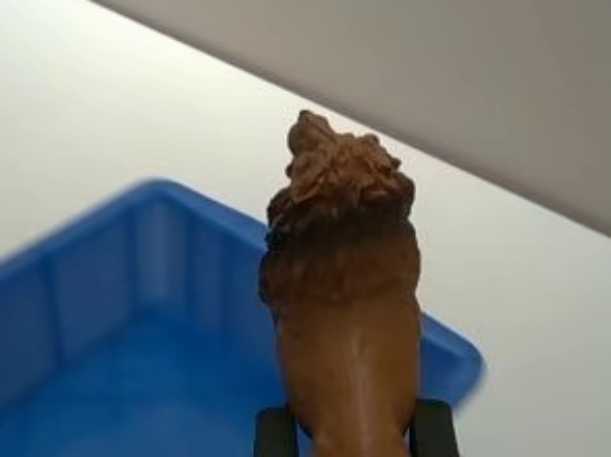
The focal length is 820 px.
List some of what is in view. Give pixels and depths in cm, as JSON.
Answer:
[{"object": "lion", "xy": [343, 329], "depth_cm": 16.0}, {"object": "box", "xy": [23, 296], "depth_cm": 33.5}]

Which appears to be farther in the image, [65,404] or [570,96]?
[570,96]

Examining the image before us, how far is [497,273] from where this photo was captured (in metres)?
0.470

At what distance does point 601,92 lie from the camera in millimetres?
479

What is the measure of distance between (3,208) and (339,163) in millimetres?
366

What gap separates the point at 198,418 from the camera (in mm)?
363

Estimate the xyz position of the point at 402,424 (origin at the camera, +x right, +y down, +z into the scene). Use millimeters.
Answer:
(19, 38, 160)

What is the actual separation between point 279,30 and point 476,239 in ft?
0.762

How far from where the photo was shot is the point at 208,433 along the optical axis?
0.357 metres

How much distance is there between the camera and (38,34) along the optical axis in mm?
645

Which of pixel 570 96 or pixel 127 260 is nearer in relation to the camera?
pixel 127 260

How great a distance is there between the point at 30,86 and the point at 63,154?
88 mm

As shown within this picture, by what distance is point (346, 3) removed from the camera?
1.861 ft

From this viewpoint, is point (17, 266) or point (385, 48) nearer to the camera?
point (17, 266)

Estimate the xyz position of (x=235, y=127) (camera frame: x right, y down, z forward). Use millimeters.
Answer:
(-47, -70, 567)

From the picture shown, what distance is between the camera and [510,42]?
1.649 ft

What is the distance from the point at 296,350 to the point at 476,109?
1.329 ft

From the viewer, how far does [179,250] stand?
1.270 feet
